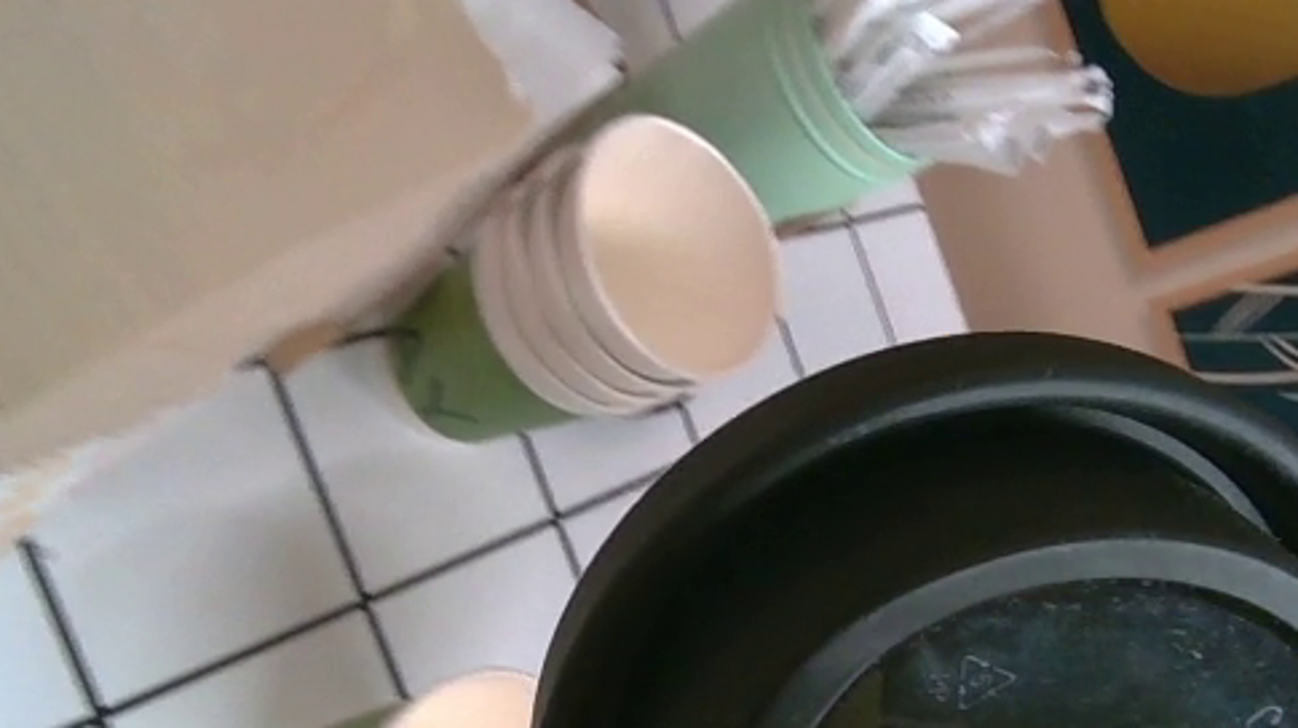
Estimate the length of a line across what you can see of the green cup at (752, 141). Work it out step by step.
Physical size ≈ 9.2 cm
Edges: (695, 32), (793, 219)
Size in the image = √((793 - 695)² + (219 - 32)²) = 211 px
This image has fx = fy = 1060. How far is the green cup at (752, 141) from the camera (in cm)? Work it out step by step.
Distance from the camera = focal length · physical size / size in the image = 1060 · 9.2 / 211 = 46.2 cm
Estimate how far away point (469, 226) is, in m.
0.42
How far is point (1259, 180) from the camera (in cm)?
65.9
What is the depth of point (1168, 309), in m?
0.72
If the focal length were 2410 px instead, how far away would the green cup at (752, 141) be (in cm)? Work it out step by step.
Distance from the camera = focal length · physical size / size in the image = 2410 · 9.2 / 211 = 105.1 cm
